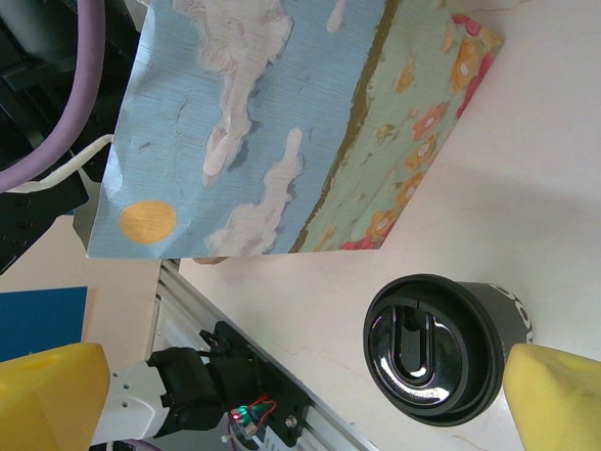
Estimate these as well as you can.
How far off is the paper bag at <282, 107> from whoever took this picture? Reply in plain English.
Relative to the camera, the paper bag at <282, 107> sits at a depth of 22.2 centimeters.

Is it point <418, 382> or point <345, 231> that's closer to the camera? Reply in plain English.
Between point <418, 382> and point <345, 231>, the one that comes first in depth is point <418, 382>.

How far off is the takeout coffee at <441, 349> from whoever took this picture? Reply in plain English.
From the lens, the takeout coffee at <441, 349> is about 22.1 centimeters away.

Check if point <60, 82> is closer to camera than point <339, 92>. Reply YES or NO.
YES

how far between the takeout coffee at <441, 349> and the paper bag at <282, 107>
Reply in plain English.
In the real scene, the takeout coffee at <441, 349> and the paper bag at <282, 107> are separated by 15.9 centimeters, point to point.

